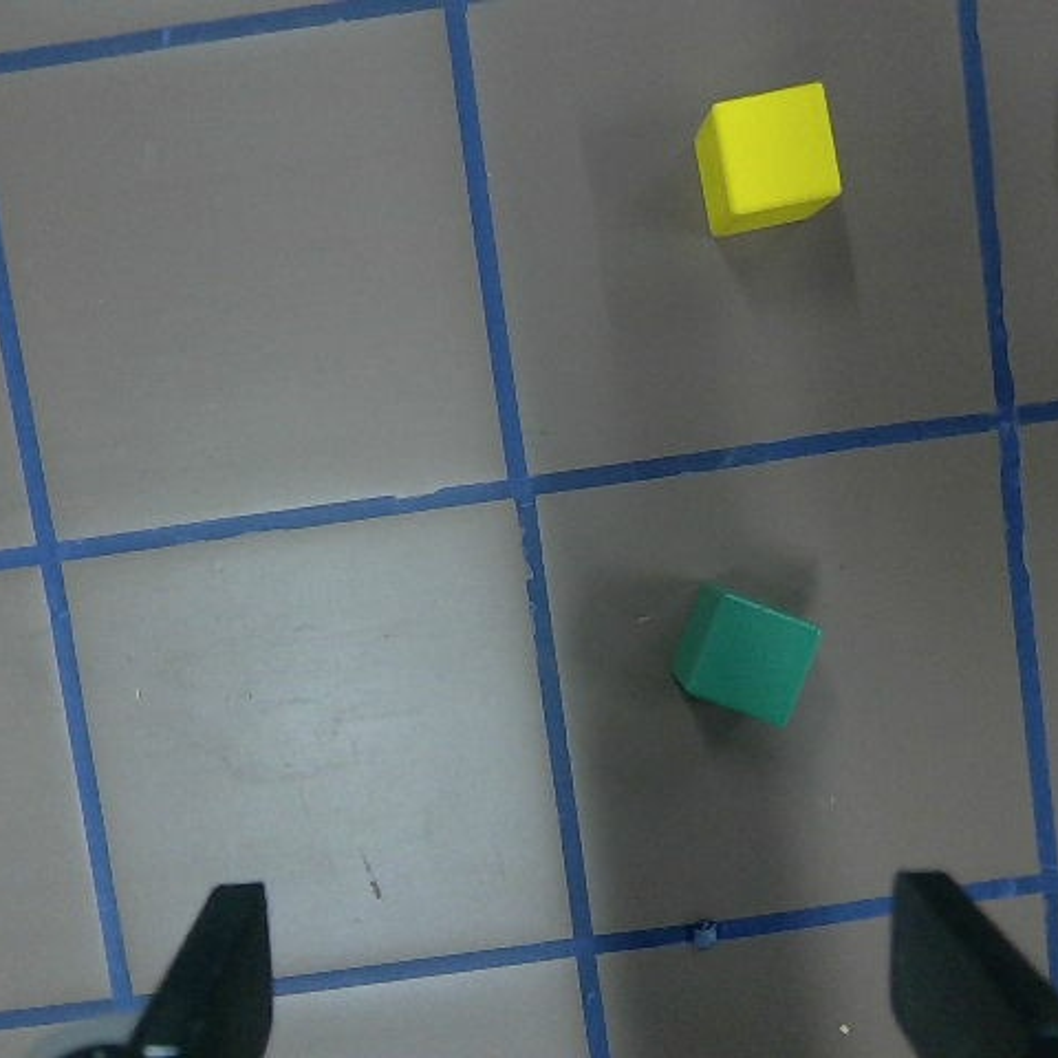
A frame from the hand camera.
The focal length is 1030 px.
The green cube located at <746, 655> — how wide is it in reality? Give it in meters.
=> Best guess: 0.061 m.
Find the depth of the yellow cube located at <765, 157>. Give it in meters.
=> It's 0.446 m away.
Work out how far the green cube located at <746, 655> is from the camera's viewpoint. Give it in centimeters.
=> Approximately 46.4 cm.
